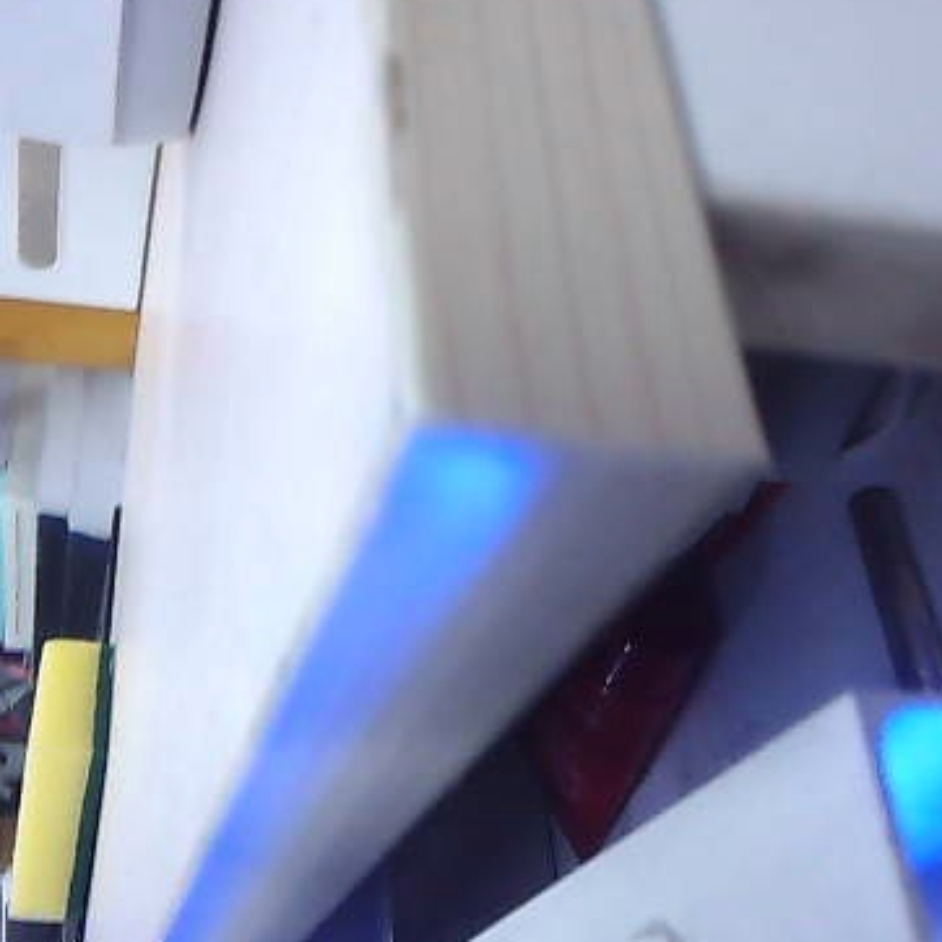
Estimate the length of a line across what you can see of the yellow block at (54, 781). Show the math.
Real span: about 12.3 cm
Edge pixels: (35, 918), (75, 640)
Apparent span = sqrt((75 - 35)^2 + (918 - 640)^2) = 281 px
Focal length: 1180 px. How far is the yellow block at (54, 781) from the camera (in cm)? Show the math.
Depth = focal length * real span / apparent span = 1180 * 12.3 / 281 = 51.7 cm
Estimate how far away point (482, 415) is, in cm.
7.0
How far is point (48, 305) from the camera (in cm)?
68.6
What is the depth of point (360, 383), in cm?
8.1
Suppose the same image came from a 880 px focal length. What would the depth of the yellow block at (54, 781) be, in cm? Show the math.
Depth = focal length * real span / apparent span = 880 * 12.3 / 281 = 38.5 cm
